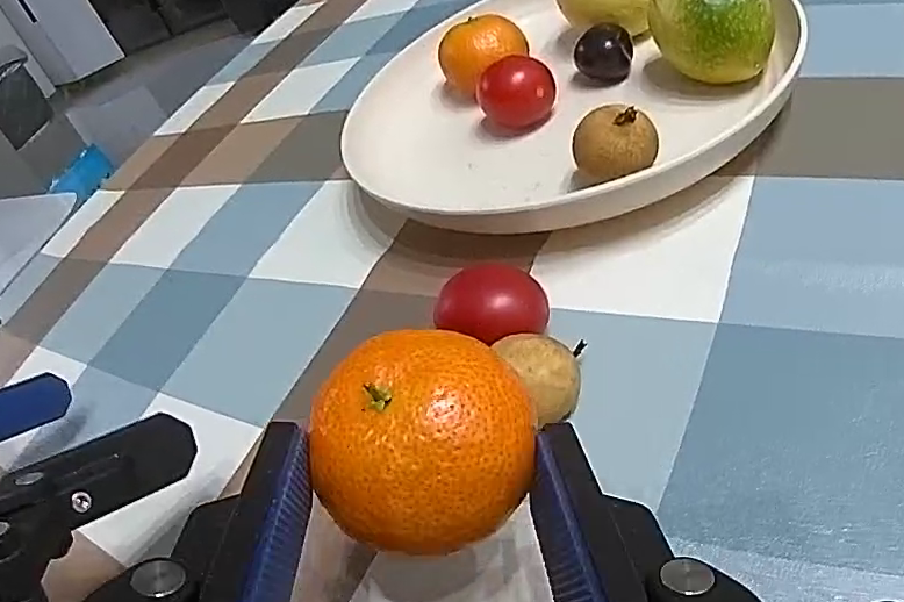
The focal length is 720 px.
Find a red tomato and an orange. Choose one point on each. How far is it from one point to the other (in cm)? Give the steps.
Red tomato: pixel (516, 92), depth: about 27.8 cm
Orange: pixel (420, 428), depth: about 11.0 cm
Difference in the image plane: about 10.3 cm
Depth difference = 27.8 - 11.0 = 16.8 cm
Distance = sqrt(difference in the image plane^2 + depth difference^2) = sqrt(10.3^2 + 16.8^2) = 19.7 cm
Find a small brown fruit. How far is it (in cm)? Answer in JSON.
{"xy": [614, 144], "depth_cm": 22.3}
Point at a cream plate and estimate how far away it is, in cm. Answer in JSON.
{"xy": [420, 150], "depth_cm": 31.2}
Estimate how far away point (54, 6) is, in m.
2.865
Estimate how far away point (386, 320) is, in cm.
24.6
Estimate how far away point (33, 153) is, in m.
1.673
